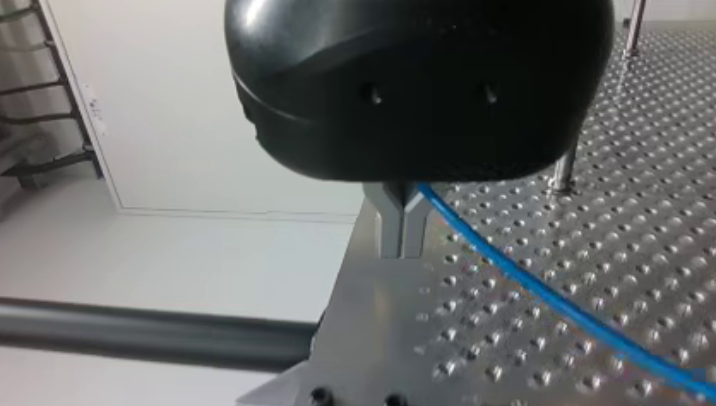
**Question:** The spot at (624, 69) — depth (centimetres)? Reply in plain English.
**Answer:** The spot at (624, 69) is at a depth of 56.0 centimetres.

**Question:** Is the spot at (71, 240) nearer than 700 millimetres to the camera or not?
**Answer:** nope

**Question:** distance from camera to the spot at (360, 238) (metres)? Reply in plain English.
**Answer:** From the lens, the spot at (360, 238) is about 0.318 metres away.

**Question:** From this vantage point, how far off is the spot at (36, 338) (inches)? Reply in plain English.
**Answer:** The z-distance from the camera to the spot at (36, 338) is 12.3 inches.

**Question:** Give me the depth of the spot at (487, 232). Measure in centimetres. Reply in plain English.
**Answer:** The spot at (487, 232) sits 31.5 centimetres from the camera.

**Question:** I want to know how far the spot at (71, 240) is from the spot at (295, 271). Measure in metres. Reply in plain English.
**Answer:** In the real scene, the spot at (71, 240) and the spot at (295, 271) are separated by 0.733 metres, point to point.

